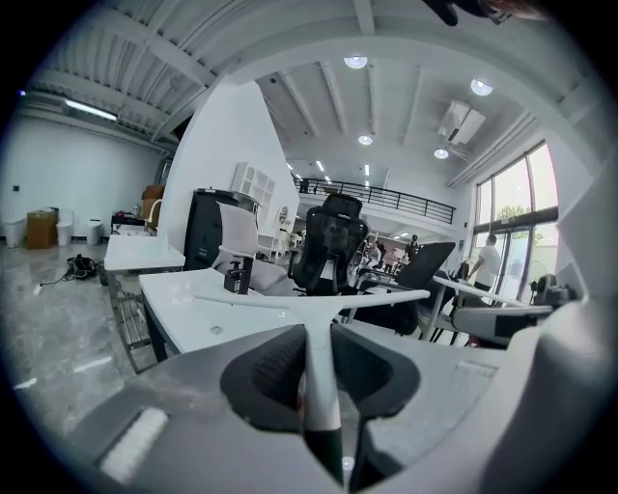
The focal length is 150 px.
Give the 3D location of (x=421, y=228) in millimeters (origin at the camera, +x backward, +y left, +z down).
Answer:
(-4566, -3972, -784)

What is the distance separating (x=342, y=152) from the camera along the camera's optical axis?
5565mm

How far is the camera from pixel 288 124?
15.950ft

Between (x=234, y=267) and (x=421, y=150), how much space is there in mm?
6685

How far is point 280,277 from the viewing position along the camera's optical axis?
3.696ft

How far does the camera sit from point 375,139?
452.5cm

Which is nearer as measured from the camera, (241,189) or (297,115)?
(241,189)

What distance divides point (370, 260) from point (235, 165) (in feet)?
12.532

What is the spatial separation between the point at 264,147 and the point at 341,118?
11.395ft

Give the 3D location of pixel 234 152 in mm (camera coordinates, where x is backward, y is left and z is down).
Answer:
(-2110, 1369, -1703)

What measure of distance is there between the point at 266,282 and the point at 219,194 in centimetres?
89.7

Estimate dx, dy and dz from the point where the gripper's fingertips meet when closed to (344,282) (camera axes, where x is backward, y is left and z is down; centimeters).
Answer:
(-106.9, -25.8, 21.8)

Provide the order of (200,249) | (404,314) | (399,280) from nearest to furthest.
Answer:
(404,314) → (399,280) → (200,249)

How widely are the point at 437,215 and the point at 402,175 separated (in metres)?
2.053

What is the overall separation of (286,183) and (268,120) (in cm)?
170.1

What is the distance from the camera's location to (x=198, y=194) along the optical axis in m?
1.172

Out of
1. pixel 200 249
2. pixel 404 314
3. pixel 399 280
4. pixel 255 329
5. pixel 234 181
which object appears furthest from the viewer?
pixel 234 181

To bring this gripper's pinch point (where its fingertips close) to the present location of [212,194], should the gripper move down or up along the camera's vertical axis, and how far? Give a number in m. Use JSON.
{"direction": "up", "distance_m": 0.558}

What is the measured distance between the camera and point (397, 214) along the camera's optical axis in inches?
186.86

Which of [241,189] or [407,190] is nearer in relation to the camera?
[241,189]

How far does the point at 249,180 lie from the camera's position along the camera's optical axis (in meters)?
2.528

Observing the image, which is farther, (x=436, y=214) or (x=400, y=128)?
(x=436, y=214)

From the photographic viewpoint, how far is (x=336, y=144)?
5.303m

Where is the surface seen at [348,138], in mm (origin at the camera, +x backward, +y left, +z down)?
(-4911, -1430, -4446)

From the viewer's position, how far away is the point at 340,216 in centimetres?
102.3

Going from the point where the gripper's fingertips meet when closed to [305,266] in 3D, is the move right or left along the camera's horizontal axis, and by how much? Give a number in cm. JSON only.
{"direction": "left", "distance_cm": 6.0}

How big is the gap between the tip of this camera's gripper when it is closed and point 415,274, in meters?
0.997
